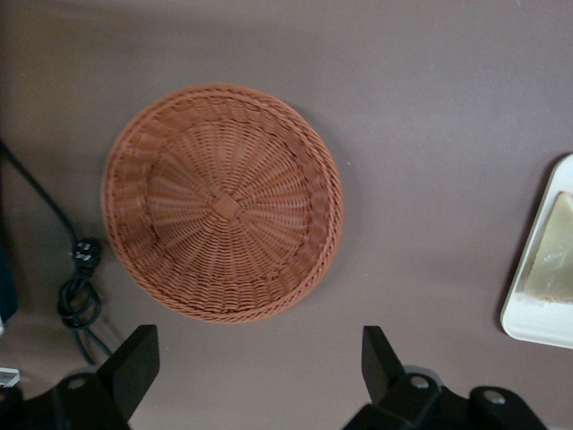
Query: Depth reading at the tray near column 530, row 315 (mm)? Digits only.
Result: 486
Query: If I'm looking through this camera, how far away is the basket near column 223, row 202 (mm)? Digits only.
Result: 454
Query: How far away from the viewer does the sandwich near column 557, row 259 sit (mm)? Digits only.
Result: 464
Query: Tell me how far into the scene point column 100, row 270 sits, measured from the camera. I need it in mm. Digits only.
Result: 501
Query: distance camera point column 431, row 319
I need it in mm. Digits only.
Result: 498
Query: From the camera's viewpoint, is point column 483, row 293 closer in than point column 431, row 73? Yes or no?
Result: no
Query: How far is point column 517, row 193 from where the picture was taken (mm)? Digits only.
Result: 451
Query: Point column 440, row 262 — depth (mm)? Digits only.
Result: 477
